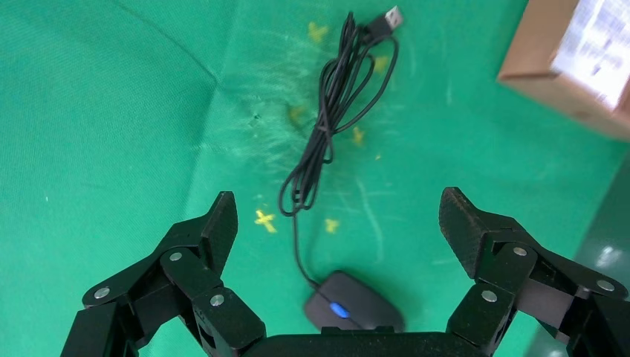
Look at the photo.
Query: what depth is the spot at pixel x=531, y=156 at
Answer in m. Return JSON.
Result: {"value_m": 0.33}
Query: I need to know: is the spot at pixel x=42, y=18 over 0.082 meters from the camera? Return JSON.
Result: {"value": true}
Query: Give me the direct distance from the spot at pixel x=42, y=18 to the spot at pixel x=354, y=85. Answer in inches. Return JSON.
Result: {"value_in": 8}
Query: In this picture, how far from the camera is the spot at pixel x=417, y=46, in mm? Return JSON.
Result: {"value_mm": 268}
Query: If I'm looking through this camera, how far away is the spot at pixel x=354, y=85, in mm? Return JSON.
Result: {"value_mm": 263}
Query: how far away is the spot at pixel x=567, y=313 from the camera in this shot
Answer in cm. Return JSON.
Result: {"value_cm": 9}
